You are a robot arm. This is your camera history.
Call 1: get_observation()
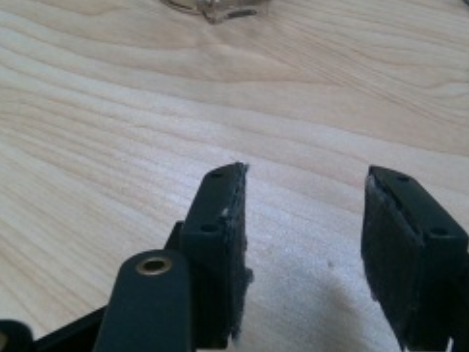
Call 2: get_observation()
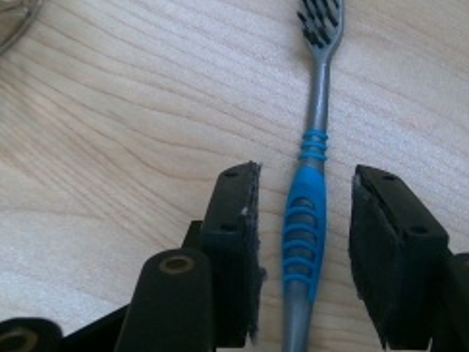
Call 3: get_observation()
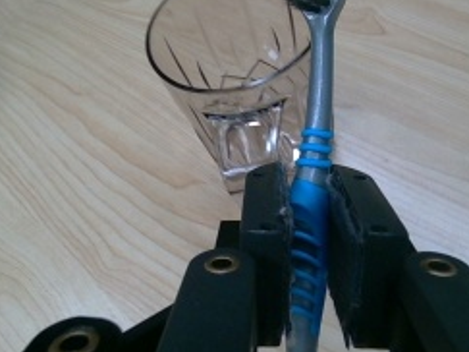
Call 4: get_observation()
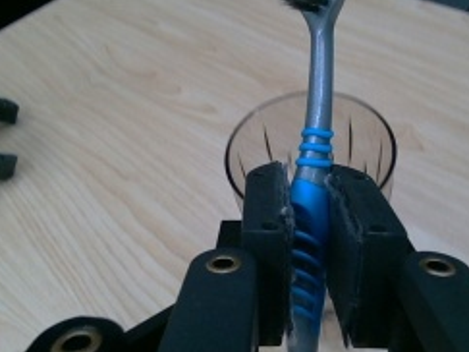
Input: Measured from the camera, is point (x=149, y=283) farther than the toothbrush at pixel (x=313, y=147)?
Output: Yes
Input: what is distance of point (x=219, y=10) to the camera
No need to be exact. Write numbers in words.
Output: Nineteen inches
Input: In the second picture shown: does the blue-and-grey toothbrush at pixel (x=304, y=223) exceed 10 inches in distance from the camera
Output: No
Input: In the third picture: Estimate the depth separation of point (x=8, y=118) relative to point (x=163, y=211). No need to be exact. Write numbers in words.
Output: Three inches
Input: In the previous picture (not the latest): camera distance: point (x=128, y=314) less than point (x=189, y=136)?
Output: Yes
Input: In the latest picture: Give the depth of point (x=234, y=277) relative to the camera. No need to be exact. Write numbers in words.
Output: Three inches
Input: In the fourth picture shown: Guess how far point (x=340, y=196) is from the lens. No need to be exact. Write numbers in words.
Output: Four inches
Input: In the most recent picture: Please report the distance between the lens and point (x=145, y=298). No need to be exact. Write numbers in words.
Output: Eleven inches
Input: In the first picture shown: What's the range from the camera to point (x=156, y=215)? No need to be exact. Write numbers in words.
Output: Five inches
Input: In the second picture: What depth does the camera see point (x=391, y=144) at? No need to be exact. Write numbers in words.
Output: Five inches
